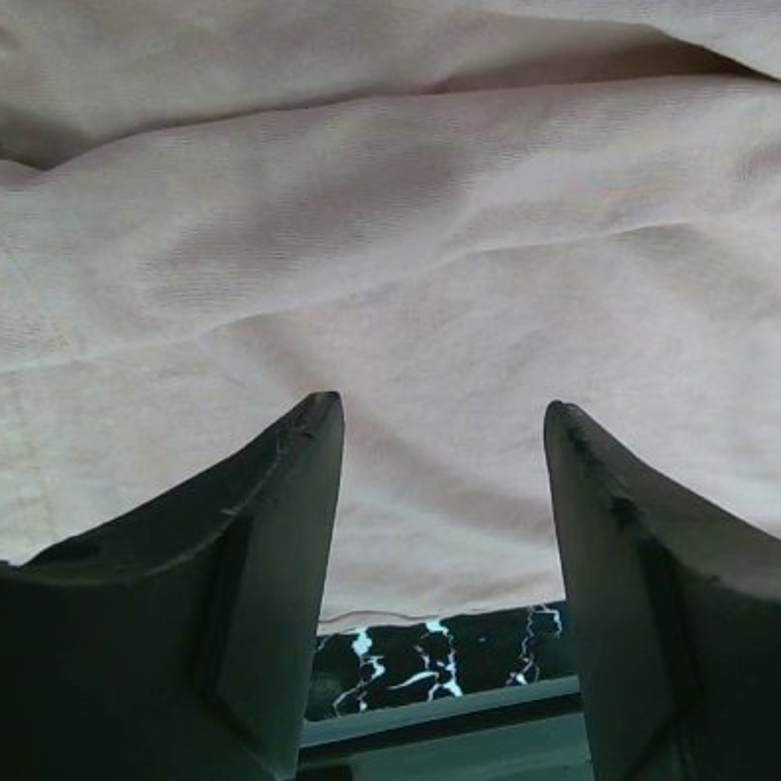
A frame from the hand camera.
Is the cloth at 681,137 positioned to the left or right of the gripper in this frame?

right

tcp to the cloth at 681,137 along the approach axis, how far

about 0.068 m

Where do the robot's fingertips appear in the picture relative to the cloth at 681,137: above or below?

below

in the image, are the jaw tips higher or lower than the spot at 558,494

higher

